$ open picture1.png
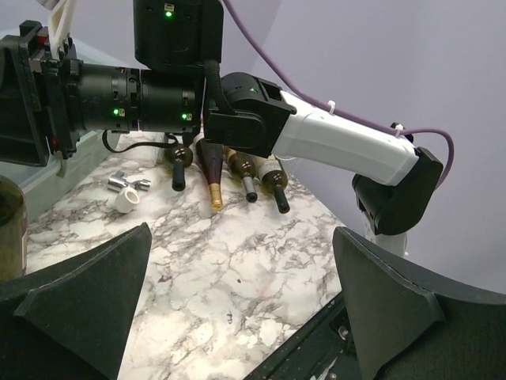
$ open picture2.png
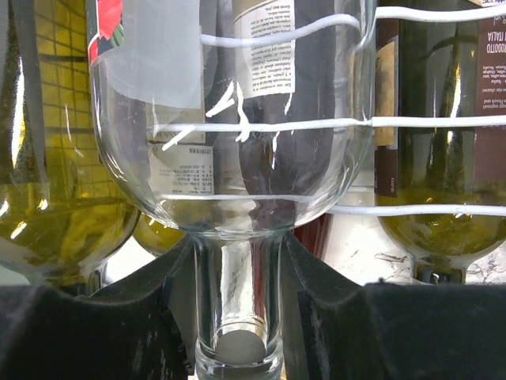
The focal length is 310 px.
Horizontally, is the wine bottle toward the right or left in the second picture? left
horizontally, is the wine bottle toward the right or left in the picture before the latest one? left
